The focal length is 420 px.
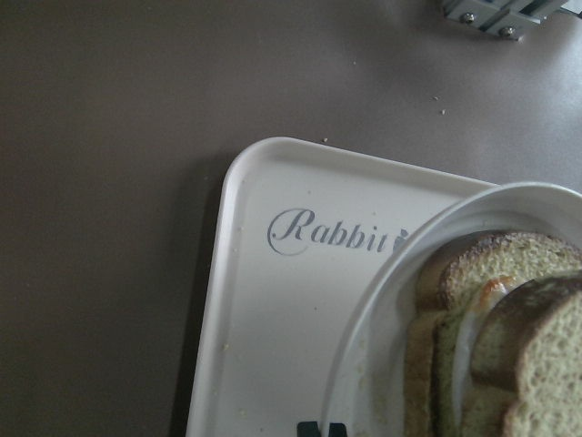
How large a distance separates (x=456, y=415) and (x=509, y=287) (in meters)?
0.051

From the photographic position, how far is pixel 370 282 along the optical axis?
0.249m

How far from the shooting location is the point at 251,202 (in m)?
0.235

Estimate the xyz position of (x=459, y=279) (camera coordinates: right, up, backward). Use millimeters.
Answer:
(64, -22, -160)

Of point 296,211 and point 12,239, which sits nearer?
point 12,239

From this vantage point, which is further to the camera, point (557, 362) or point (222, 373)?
point (222, 373)

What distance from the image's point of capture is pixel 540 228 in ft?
0.635

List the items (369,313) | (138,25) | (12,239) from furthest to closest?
(138,25)
(12,239)
(369,313)

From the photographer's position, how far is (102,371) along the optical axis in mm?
205

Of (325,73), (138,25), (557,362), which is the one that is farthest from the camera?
(325,73)

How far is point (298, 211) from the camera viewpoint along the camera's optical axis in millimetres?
242

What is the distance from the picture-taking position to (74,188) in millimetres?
211

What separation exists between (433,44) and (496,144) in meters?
0.081

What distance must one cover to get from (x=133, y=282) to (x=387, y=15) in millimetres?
229

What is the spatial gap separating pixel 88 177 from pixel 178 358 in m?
0.102

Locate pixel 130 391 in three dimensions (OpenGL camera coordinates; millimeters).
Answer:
(-79, -84, -207)

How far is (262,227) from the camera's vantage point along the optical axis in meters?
0.235

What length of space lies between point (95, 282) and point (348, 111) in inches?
6.80

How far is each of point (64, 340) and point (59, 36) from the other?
0.503 ft

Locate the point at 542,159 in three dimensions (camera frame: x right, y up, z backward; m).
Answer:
(0.179, 0.044, -0.302)

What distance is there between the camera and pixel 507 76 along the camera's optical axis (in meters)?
0.302

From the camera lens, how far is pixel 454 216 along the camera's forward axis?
0.181 metres
